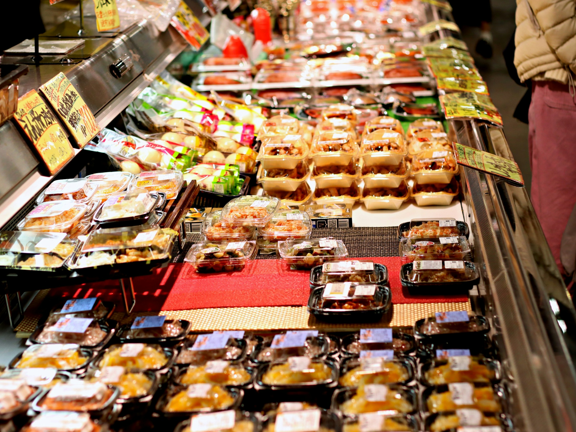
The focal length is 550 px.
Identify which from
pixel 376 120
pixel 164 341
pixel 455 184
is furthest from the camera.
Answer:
pixel 376 120

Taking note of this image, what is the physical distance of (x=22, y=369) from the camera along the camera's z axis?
5.23 ft

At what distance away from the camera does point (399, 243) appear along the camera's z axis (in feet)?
7.53

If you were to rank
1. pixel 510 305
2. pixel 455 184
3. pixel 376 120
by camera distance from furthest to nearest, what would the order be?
pixel 376 120 → pixel 455 184 → pixel 510 305

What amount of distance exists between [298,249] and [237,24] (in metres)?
4.02

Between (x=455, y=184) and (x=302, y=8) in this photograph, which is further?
(x=302, y=8)

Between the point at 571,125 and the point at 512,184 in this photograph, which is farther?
the point at 571,125

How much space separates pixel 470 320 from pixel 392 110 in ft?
7.83

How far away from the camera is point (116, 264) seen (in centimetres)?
176

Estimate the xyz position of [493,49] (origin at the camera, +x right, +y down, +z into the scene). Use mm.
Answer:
(3191, -2575, 8509)

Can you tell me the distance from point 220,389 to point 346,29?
522cm

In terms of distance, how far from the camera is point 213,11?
4625mm

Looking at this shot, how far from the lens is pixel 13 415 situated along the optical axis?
4.46 feet

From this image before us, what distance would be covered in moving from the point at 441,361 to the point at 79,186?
1.56 metres

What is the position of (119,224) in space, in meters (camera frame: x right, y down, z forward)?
(-0.60, 0.03, 1.94)

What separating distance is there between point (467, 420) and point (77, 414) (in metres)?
0.97

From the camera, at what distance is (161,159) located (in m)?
2.93

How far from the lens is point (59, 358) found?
1664mm

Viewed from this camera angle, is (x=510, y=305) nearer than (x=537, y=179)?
Yes

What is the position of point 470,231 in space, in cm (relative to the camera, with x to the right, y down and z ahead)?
(74, 6, 223)

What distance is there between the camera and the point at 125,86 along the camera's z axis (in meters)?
2.84

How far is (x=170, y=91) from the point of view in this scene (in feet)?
12.2

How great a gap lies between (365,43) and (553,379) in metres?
4.68
